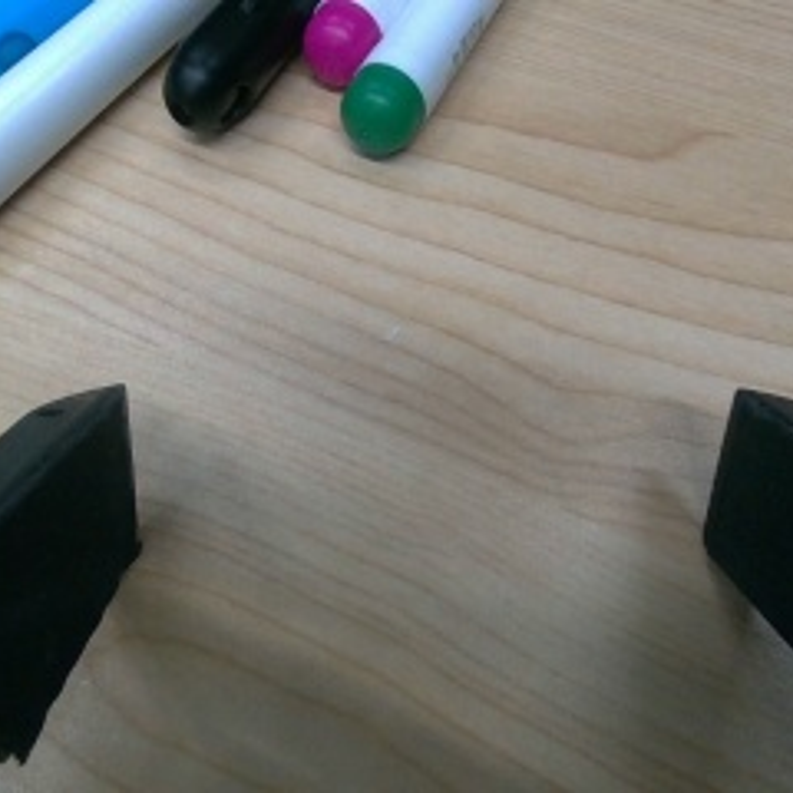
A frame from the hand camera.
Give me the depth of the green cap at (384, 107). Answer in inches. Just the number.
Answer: 5.0
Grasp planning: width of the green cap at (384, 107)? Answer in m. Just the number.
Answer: 0.015
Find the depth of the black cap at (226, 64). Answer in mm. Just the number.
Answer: 128
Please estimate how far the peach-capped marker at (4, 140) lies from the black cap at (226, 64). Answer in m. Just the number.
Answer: 0.041
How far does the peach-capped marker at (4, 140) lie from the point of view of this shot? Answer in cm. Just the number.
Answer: 12.3
